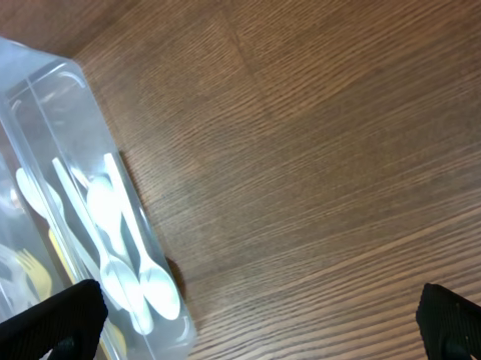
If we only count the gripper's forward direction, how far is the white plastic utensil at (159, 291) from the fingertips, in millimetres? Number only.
163
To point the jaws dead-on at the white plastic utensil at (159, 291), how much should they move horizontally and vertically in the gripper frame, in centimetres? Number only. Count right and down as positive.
[-9.7, 15.4]
